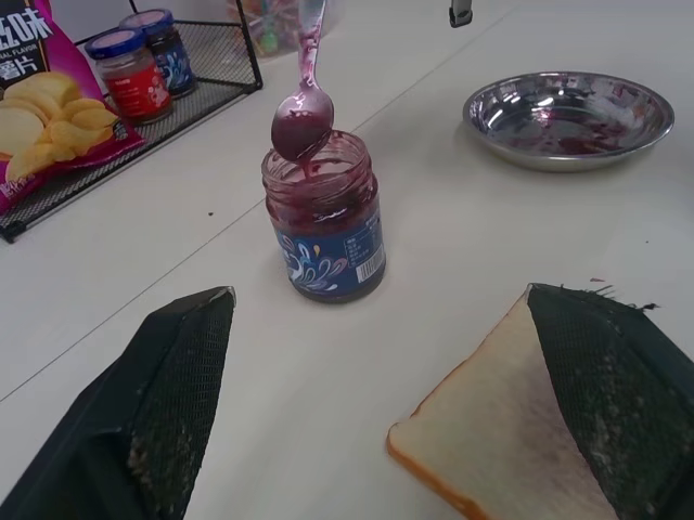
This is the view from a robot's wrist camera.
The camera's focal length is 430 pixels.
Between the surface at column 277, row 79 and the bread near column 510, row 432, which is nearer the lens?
bread near column 510, row 432
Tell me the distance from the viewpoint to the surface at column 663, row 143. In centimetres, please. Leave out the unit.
30.2
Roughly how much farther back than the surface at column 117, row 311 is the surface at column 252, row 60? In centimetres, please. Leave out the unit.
20.8
